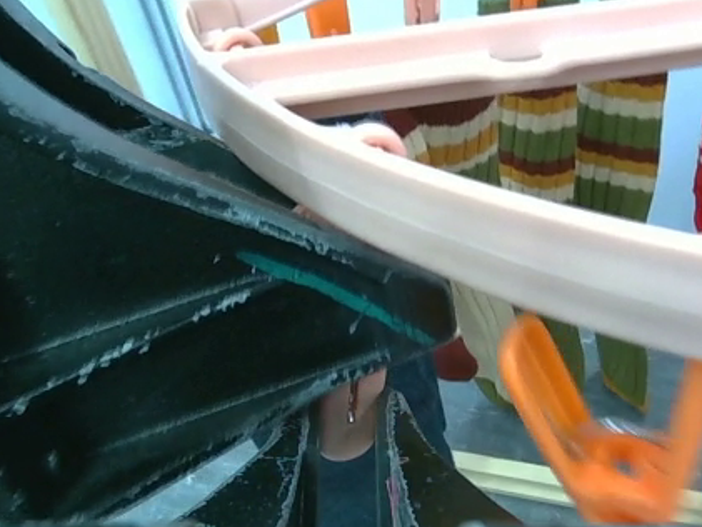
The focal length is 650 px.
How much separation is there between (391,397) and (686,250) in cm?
7.2

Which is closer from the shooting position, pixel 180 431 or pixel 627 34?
pixel 180 431

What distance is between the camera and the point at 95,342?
0.307ft

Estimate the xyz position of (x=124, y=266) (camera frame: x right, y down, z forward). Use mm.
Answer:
(-32, 0, 91)

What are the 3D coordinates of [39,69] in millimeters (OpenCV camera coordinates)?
(-59, -36, 126)

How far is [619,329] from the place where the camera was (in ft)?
0.296

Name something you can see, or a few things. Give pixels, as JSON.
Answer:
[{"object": "dark sock", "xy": [349, 506]}]

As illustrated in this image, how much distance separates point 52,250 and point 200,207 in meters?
0.021

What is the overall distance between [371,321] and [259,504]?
37 mm

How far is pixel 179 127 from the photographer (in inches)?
5.43

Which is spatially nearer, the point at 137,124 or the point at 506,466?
the point at 137,124

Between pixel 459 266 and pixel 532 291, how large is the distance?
0.038 feet

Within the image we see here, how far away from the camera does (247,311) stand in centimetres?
10.1

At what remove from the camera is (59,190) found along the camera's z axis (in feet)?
0.280

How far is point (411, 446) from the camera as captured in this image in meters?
0.107

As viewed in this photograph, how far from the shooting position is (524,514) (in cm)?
46.8

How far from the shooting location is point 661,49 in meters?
0.132

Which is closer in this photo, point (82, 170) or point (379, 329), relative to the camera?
point (82, 170)
